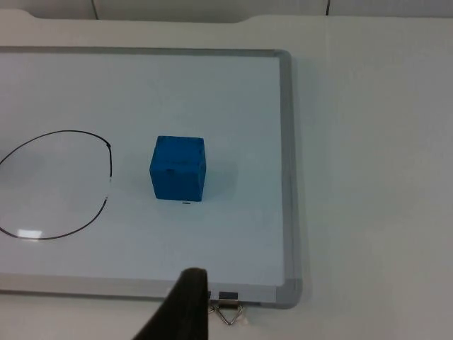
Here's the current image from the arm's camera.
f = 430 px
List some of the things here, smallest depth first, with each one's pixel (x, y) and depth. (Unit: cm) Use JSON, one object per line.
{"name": "blue cube", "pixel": [178, 166], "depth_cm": 42.7}
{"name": "whiteboard", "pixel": [80, 213], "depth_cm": 45.8}

